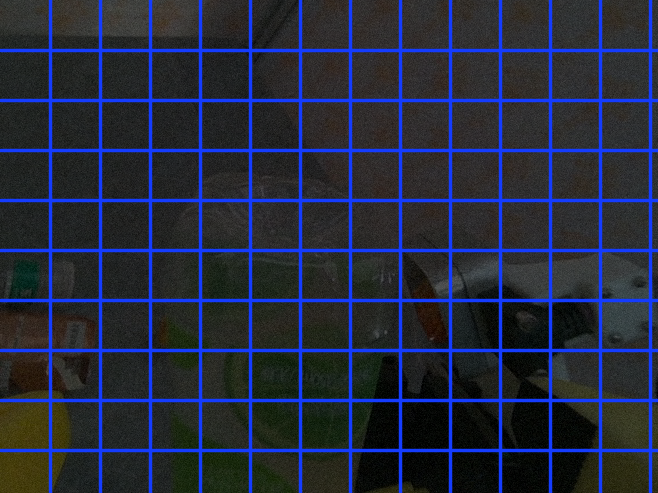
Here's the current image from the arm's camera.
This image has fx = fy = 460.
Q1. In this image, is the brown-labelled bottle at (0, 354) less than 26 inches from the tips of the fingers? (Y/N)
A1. Y

